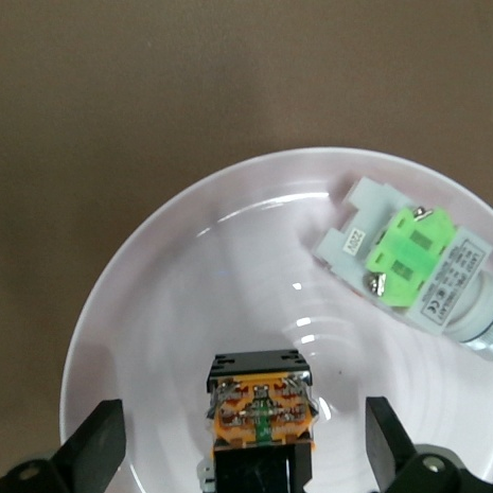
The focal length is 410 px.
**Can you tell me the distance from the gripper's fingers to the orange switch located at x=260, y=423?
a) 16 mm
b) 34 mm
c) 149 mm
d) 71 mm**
b

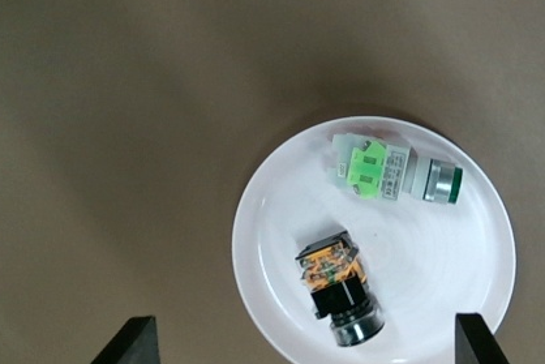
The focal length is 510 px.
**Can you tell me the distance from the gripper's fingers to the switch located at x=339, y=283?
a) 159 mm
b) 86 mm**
a

